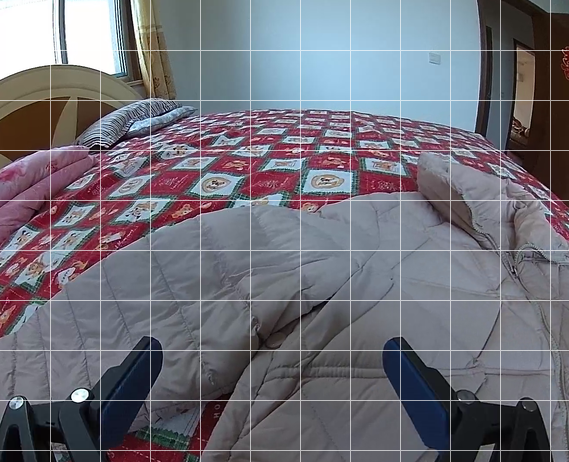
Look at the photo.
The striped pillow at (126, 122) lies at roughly 39.6 inches from the camera.
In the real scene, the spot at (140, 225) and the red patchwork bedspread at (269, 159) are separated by 11.9 inches, point to point.
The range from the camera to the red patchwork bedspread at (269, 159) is 21.5 inches.
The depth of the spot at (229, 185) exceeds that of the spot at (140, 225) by 4.0 inches.
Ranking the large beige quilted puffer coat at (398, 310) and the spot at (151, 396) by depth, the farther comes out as the large beige quilted puffer coat at (398, 310).
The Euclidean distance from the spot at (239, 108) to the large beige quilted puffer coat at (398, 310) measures 89.0 inches.
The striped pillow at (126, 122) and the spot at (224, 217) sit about 45.0 inches from each other.
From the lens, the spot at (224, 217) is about 9.2 inches away.
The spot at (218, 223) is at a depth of 9.0 inches.
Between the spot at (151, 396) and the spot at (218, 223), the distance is 5.9 inches.
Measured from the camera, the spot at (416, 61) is 62.1 inches away.
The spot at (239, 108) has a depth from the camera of 81.9 inches.
